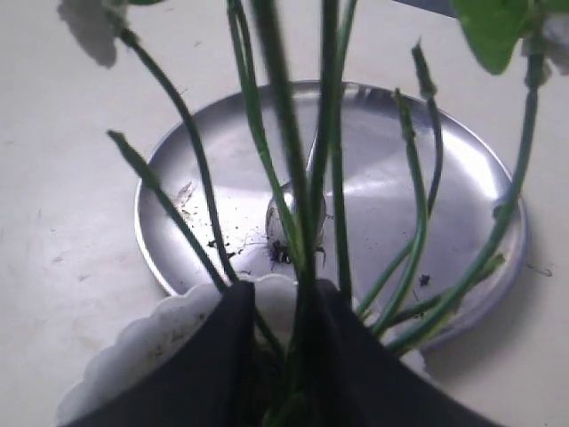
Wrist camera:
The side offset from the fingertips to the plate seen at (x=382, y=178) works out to 7.6 centimeters right.
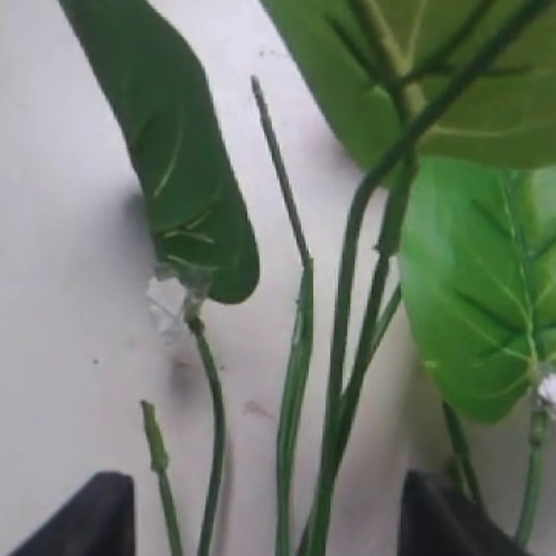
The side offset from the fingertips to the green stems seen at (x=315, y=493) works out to 1.4 centimeters right.
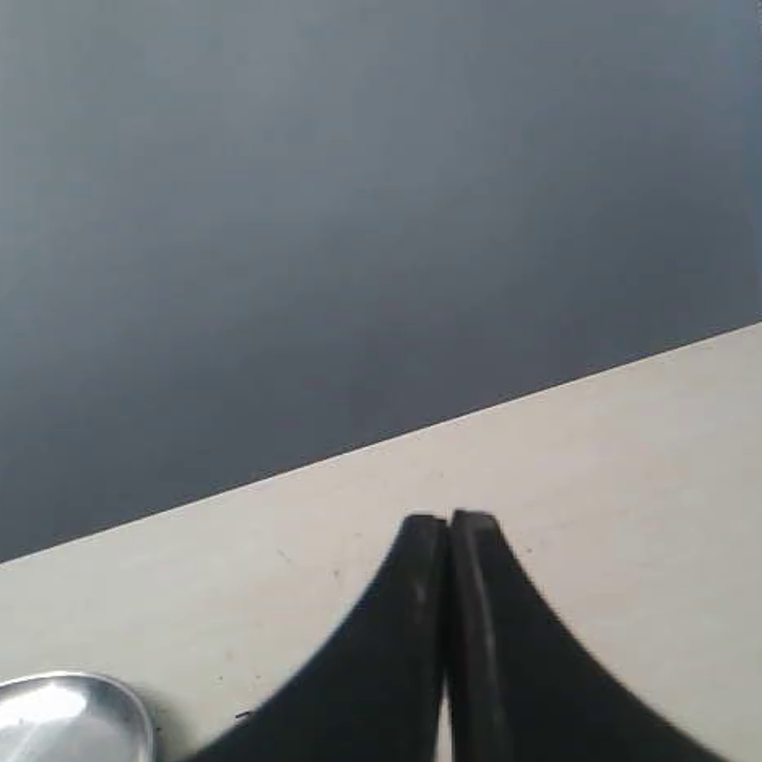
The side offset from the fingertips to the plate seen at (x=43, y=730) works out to 22.2 centimeters left.
